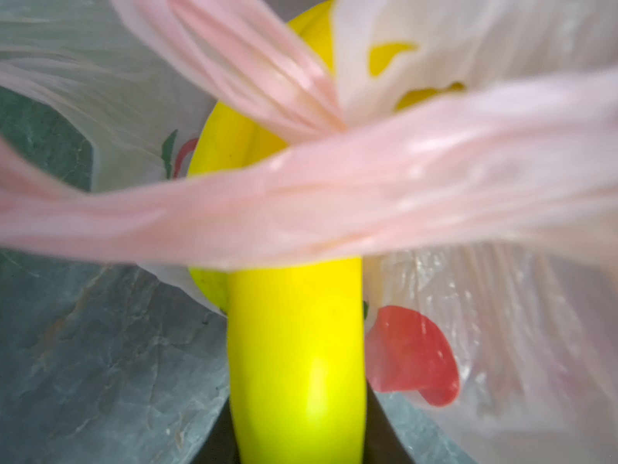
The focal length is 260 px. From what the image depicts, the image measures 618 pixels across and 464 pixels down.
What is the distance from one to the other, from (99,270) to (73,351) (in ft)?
0.139

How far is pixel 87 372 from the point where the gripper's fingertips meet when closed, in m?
0.125

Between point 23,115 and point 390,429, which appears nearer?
point 390,429

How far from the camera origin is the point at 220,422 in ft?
0.211

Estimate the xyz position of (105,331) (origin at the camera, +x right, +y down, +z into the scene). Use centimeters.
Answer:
(-11.4, 5.2, 13.9)

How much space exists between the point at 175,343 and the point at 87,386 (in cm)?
4.9

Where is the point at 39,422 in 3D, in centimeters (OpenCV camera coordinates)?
(-14.3, 9.4, 13.0)

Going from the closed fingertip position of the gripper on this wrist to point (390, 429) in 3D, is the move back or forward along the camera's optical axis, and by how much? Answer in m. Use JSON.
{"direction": "back", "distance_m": 0.031}

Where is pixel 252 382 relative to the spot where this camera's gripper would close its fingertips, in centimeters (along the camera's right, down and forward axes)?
(-0.7, -1.8, -3.8)

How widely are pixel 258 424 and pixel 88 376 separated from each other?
0.460ft

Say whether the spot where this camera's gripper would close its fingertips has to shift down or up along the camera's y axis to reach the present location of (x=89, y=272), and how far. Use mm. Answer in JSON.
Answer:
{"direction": "up", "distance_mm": 28}

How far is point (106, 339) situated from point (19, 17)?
0.579 ft

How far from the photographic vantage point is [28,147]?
13.4 centimetres

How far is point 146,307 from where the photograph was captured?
0.144m

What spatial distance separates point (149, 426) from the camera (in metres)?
0.141

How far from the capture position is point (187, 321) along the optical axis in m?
0.149

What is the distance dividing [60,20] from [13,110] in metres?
0.055

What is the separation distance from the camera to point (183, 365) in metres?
0.147

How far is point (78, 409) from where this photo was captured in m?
0.134

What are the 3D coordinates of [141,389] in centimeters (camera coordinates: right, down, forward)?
(-9.5, 8.3, 14.2)

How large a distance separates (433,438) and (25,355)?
24.7 cm

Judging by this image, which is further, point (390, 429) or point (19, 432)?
point (19, 432)

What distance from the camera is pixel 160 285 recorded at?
14.7cm

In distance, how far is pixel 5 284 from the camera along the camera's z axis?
0.424 ft
